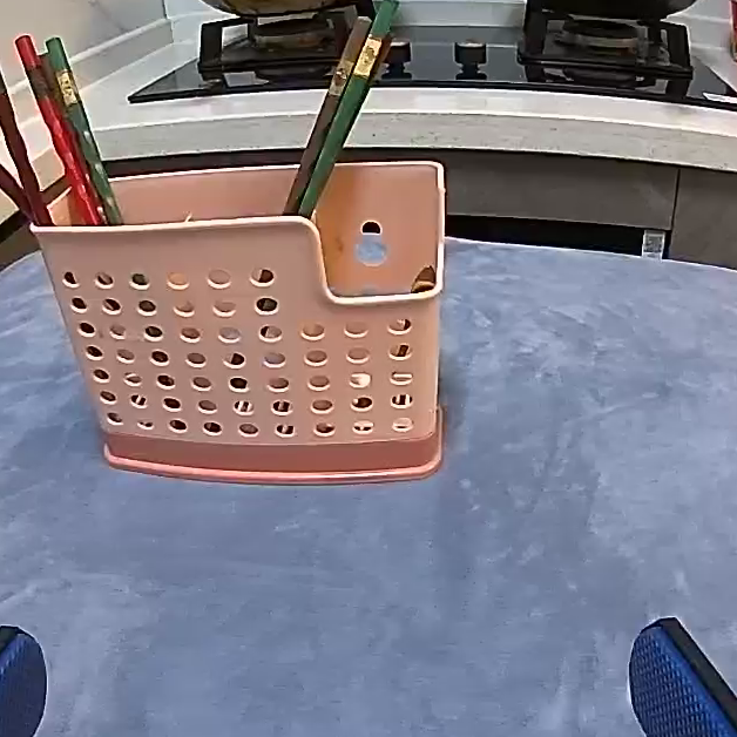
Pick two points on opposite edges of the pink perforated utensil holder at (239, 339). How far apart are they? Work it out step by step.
Actual span: about 15.8 cm
Opposite edges: (238, 168), (246, 480)
Span in the image = sqrt((246 - 238)^2 + (480 - 168)^2) = 312 px
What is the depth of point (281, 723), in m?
0.270
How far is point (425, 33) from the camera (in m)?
1.016
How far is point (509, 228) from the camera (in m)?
0.751
